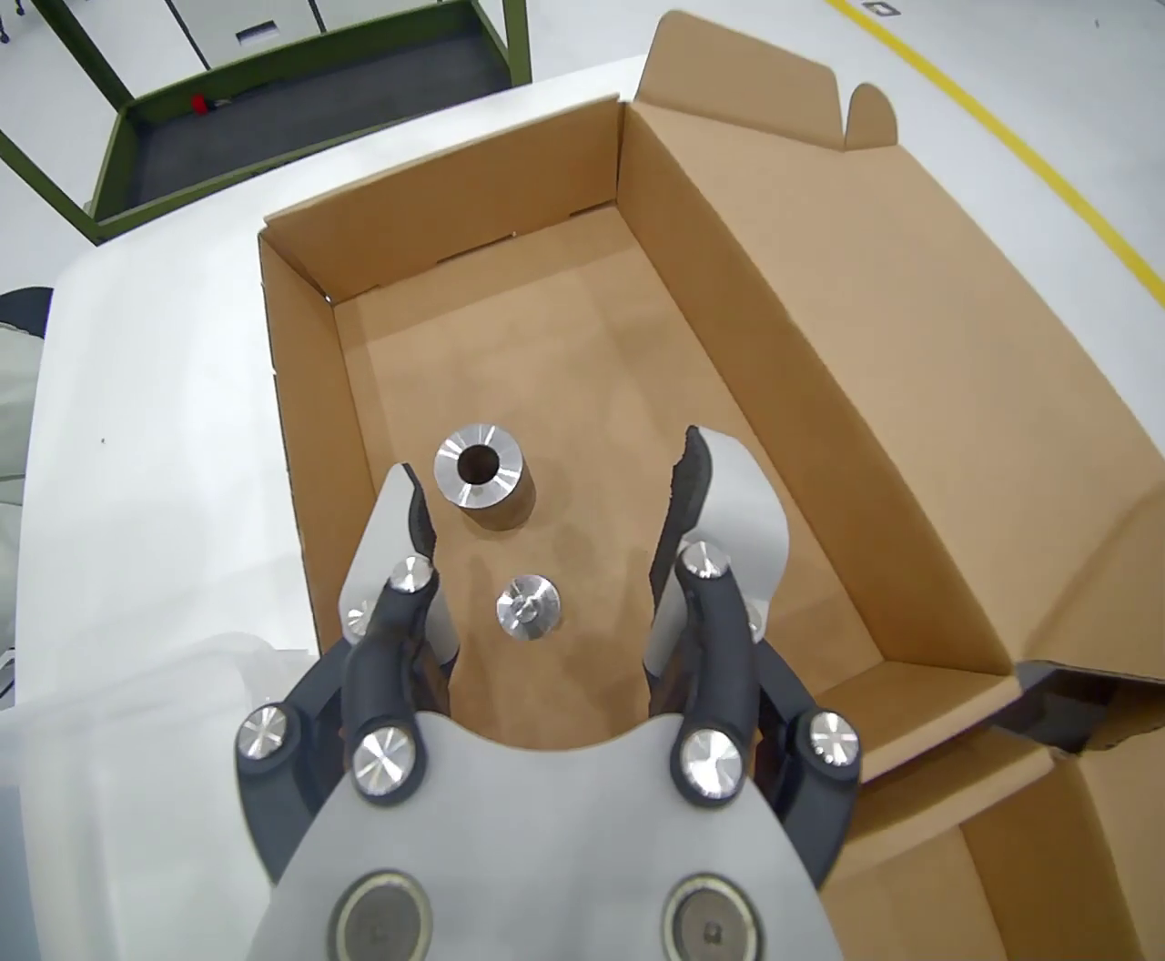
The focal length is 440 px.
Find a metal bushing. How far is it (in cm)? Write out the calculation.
Location: (479, 465)
Endpoints: (446, 498), (524, 459)
Size in pixels = sqrt((524 - 446)**2 + (498 - 459)**2) = 87 px
Real size ~ 3.5 cm
Depth = focal length * real size / size in pixels = 440 * 3.5 / 87 = 17.7 cm
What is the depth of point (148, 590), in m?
0.23
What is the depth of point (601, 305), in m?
0.27
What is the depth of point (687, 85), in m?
0.24
